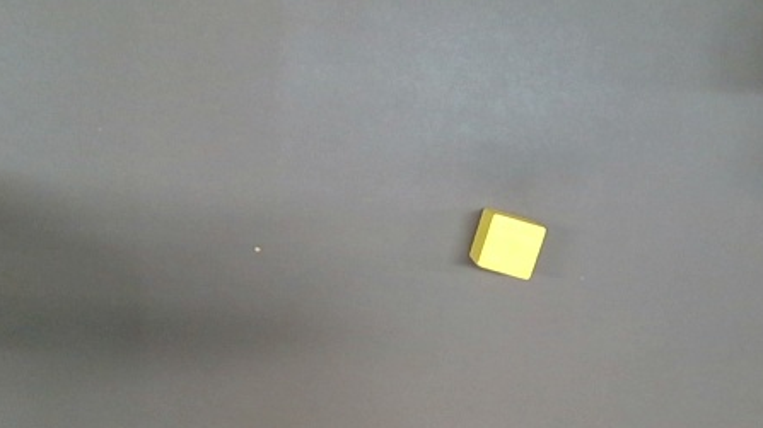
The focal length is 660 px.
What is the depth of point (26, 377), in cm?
63.7
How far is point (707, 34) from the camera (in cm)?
58.7
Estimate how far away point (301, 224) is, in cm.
61.3
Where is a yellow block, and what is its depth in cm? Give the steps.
Location: (507, 242)
Opposite edges: (476, 235), (539, 253)
Span in the image = √((539 − 476)² + (253 − 235)²) = 66 px
Physical span ≈ 5.7 cm
Depth = focal length × physical span ÷ span in the image = 660 × 5.7 ÷ 66 = 57.0 cm
